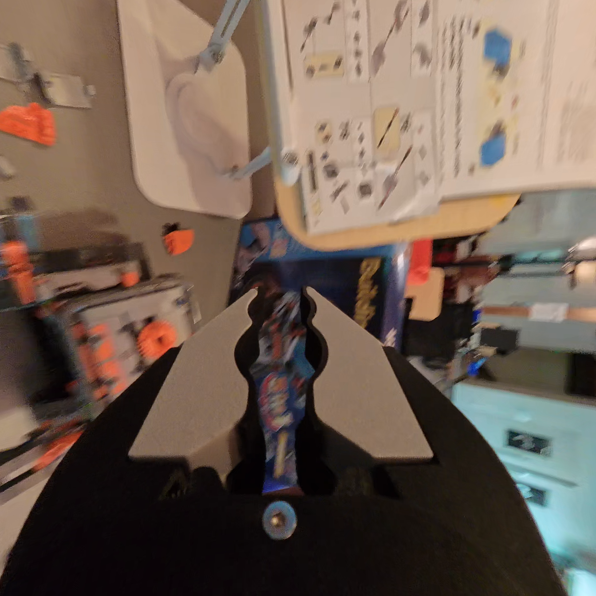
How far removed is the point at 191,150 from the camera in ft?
1.197

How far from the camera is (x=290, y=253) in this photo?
0.369 meters

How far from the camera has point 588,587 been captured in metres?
4.646

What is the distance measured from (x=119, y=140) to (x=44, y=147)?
0.222ft

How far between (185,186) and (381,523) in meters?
0.386

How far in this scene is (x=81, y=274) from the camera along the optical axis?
0.187 meters

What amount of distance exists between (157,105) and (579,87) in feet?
1.371

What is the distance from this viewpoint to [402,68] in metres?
0.259

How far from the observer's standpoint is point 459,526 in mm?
51

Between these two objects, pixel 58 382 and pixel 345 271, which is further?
pixel 345 271

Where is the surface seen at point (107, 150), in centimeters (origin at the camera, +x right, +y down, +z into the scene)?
(-19.1, -14.6, 29.4)

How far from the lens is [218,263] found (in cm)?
40.4

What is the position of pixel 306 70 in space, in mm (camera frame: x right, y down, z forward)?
(6, -177, 244)

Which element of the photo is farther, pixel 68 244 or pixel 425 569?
pixel 68 244

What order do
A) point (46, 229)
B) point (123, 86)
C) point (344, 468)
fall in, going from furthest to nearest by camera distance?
point (123, 86), point (46, 229), point (344, 468)

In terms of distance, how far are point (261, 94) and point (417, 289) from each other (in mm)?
1805

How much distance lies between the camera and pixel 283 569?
4.1 cm

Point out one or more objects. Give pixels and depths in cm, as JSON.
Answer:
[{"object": "blue box", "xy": [311, 267], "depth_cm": 34.6}]
